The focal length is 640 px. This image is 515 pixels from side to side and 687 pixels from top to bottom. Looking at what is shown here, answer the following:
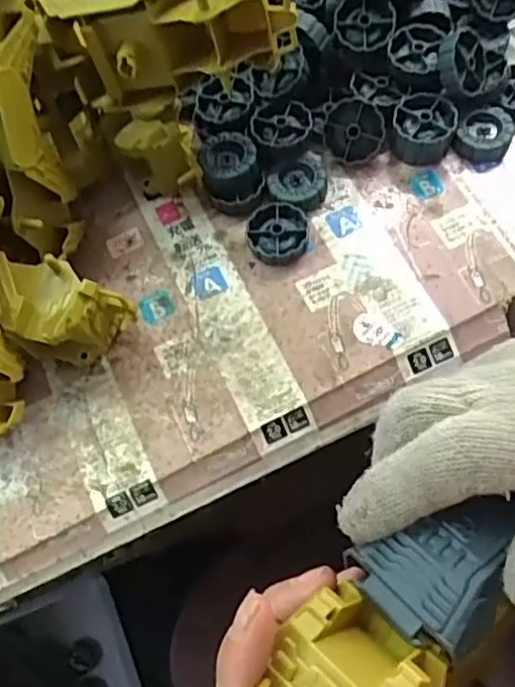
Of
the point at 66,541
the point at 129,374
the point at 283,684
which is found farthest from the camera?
the point at 129,374

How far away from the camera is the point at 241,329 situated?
38.8 cm

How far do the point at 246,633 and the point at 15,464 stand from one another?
0.205 m

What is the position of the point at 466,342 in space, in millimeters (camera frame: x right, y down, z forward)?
(124, 0, 378)

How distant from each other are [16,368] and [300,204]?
7.79 inches

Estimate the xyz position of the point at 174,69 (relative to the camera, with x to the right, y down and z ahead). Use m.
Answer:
(-0.048, -0.157, 0.376)

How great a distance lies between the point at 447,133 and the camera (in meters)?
0.400

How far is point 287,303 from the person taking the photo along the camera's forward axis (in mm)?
393

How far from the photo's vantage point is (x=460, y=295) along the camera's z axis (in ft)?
1.262

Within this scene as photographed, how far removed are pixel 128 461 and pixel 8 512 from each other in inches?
2.81

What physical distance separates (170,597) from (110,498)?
329mm

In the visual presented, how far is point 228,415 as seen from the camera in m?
0.365

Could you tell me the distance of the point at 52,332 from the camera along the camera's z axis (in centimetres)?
34.3

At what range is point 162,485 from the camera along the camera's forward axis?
1.166ft

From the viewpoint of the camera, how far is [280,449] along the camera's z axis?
1.204 ft

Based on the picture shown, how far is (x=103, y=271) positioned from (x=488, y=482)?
0.931 ft

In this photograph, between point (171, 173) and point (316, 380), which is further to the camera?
point (171, 173)

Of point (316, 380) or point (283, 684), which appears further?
point (316, 380)

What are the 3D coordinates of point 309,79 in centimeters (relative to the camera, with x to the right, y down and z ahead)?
(3.4, -17.2, 42.6)

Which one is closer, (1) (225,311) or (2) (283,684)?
(2) (283,684)

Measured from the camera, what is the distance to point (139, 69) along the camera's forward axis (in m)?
0.373

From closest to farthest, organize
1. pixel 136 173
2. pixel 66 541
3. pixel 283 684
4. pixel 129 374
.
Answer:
pixel 283 684 < pixel 66 541 < pixel 129 374 < pixel 136 173

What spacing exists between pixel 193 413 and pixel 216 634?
0.219m
